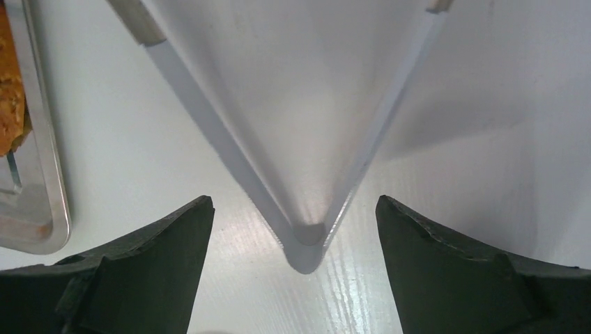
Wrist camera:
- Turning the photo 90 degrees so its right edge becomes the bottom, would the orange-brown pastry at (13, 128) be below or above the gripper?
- above
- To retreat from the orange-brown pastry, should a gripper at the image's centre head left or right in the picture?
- right
